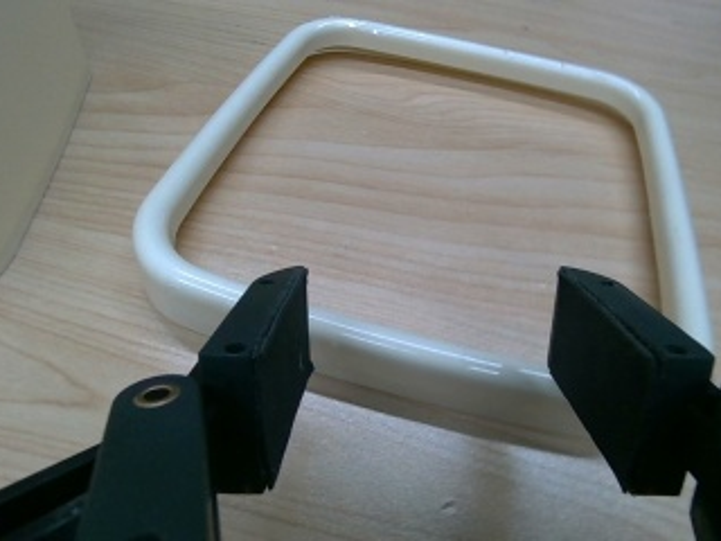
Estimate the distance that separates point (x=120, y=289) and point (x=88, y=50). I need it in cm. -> approximately 13.7 cm
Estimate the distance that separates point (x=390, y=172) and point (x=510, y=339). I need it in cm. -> approximately 7.6 cm
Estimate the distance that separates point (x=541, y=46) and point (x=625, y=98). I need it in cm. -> approximately 6.8 cm
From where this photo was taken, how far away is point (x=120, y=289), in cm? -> approximately 14.2 cm
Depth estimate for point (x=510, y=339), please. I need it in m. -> approximately 0.137 m
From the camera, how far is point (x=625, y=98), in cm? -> approximately 19.7 cm
